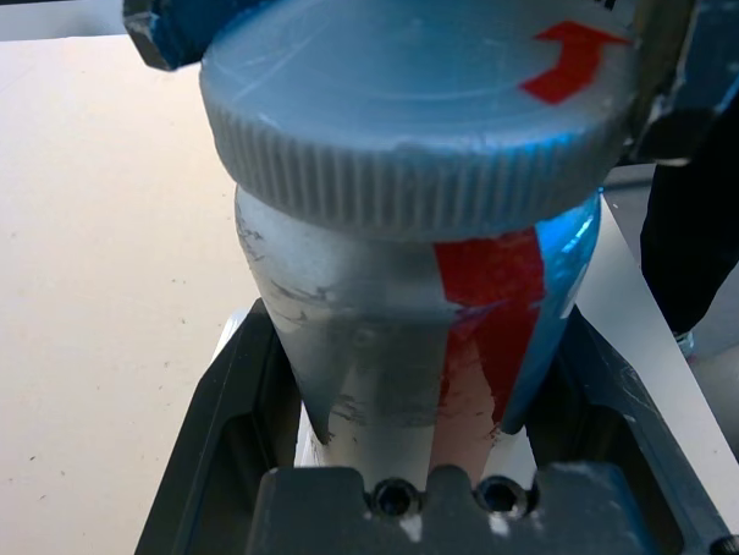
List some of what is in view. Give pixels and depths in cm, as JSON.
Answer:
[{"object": "bottle", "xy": [441, 336], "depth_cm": 6.4}]

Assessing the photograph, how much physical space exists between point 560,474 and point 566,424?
0.072 feet

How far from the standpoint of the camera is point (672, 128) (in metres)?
0.052

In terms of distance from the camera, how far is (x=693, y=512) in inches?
2.51

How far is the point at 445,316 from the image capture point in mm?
62

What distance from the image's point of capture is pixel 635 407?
0.077 metres

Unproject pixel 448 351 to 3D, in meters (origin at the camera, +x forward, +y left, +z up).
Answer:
(0.067, -0.011, -0.010)

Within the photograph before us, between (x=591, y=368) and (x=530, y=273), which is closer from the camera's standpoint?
(x=530, y=273)

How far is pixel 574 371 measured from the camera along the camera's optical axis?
8.4cm

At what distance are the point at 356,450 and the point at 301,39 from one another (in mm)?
70

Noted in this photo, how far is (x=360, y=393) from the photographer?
7.6cm

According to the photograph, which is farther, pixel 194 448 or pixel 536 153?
pixel 194 448

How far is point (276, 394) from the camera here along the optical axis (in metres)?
0.089

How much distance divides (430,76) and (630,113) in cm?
2.3

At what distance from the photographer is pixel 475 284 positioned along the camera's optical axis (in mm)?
60

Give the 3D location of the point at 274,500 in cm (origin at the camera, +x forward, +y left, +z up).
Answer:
(6.1, 1.2, -2.8)

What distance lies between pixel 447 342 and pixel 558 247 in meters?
0.019
